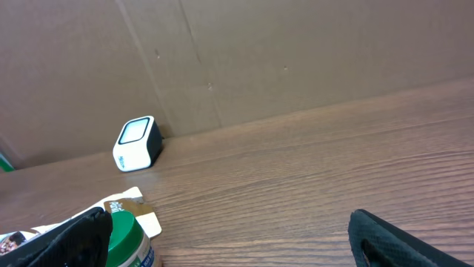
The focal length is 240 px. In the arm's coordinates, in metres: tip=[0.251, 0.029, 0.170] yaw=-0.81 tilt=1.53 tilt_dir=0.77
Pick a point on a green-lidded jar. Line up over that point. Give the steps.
Green-lidded jar: pixel (130, 251)
Spot straight below the gripper: below the picture
Error right in the picture ~ -0.149 m
Error up in the picture ~ 0.100 m
Picture right, in the arm's axes = (cos(yaw), sin(yaw)) = (cos(-0.81), sin(-0.81)) = (0.689, -0.724)
Picture up, in the arm's axes = (-sin(yaw), cos(yaw)) = (0.724, 0.689)
Move = error right * picture right + error up * picture up = -0.149 * (0.689, -0.724) + 0.100 * (0.724, 0.689) = (-0.030, 0.177) m
Goal = tip + move = (0.251, 0.029) + (-0.030, 0.177) = (0.221, 0.206) m
Length of the move = sqrt((-0.030)**2 + 0.177**2) = 0.180 m
Already lined up (within 0.02 m)? 0.180 >= 0.02, so no
